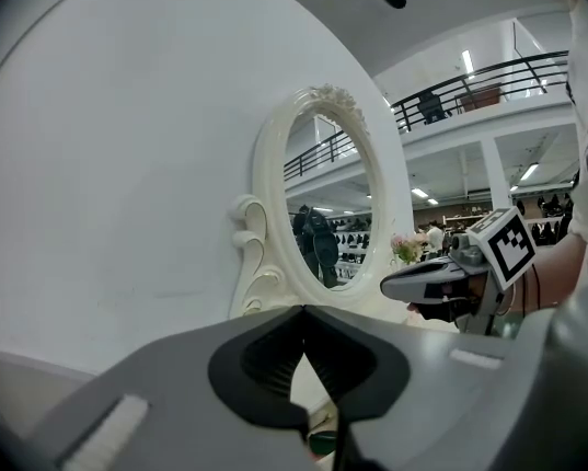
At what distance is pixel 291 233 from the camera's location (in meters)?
0.32

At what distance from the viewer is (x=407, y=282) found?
0.562 feet

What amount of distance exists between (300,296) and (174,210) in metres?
0.29

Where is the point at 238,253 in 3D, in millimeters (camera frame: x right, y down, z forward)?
(-107, 35, 311)

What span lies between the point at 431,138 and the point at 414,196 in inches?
111.47

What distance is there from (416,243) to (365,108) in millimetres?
667

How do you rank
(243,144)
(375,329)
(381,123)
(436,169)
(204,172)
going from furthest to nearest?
(436,169) > (381,123) > (243,144) > (204,172) > (375,329)

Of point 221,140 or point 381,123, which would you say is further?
point 381,123

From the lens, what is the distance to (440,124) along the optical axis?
181.0cm

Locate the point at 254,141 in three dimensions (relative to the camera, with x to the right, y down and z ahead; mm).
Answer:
(-89, -205, 329)

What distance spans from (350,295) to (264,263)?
0.28 meters

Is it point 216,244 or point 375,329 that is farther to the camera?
point 216,244

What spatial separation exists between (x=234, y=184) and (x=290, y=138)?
188 mm

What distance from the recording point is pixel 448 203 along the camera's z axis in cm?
451.4

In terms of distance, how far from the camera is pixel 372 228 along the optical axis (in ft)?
1.99

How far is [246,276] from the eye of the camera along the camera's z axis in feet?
0.95

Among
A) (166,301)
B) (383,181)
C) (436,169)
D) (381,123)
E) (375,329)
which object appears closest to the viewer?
(375,329)

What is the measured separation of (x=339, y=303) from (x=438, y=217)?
6802 millimetres

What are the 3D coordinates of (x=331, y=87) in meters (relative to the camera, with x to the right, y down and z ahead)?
(0.109, -0.460, 0.394)

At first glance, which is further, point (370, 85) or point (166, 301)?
point (370, 85)

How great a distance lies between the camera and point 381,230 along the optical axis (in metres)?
0.58

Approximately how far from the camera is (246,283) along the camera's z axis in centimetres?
28.3

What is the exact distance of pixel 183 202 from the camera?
0.26m
